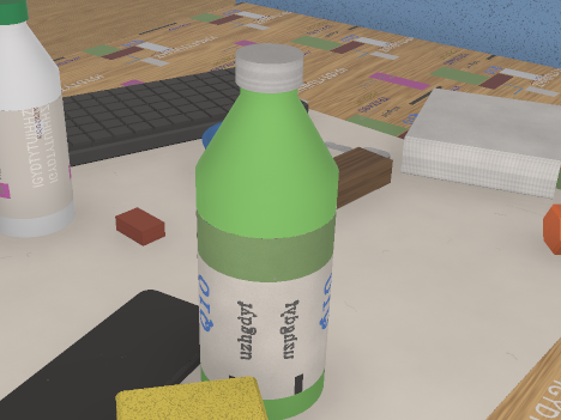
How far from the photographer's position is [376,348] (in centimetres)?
47.0

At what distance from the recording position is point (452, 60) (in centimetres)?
96.0

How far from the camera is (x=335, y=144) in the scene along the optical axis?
2.376 ft

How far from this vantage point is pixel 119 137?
697 millimetres

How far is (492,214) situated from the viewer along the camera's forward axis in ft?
2.037

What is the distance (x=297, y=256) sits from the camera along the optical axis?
1.213ft

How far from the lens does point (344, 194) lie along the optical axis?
622 millimetres

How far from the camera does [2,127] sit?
53.0 centimetres
